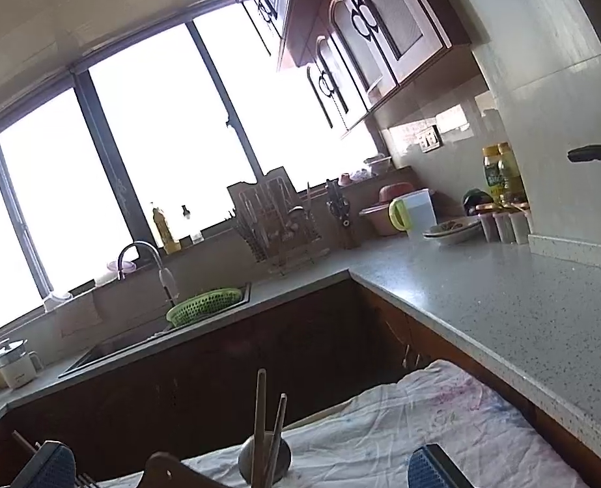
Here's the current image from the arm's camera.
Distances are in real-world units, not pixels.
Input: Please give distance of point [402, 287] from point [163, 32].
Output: 2.13 m.
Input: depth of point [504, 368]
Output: 0.40 m.
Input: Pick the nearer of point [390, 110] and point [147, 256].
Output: Point [390, 110].
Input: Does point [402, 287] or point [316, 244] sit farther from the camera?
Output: Point [316, 244].
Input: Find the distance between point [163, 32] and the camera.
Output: 2.10 m.
